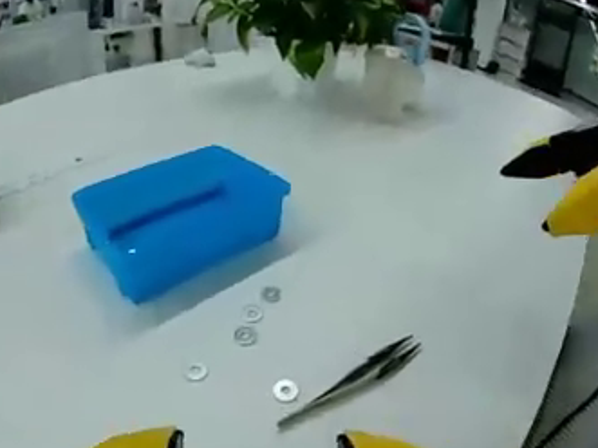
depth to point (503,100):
108.6 cm
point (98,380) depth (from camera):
21.4 cm
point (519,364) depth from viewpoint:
25.8 cm
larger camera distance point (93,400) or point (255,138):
point (255,138)
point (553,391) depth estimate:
23.9 cm
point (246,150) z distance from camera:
51.9 cm
